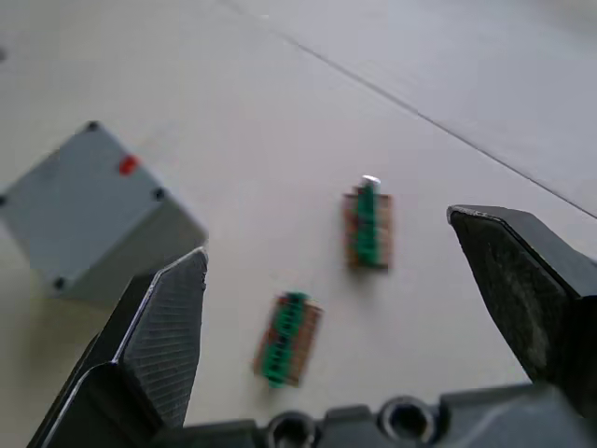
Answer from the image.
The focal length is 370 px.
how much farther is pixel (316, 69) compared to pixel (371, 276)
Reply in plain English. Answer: From the camera, pixel (316, 69) is more distant than pixel (371, 276) by 7.0cm.
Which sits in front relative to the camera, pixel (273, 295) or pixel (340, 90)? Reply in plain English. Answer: Of pixel (340, 90) and pixel (273, 295), the one nearer the lens is pixel (273, 295).
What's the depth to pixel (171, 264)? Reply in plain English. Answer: In camera coordinates, pixel (171, 264) has a depth of 8.4cm.
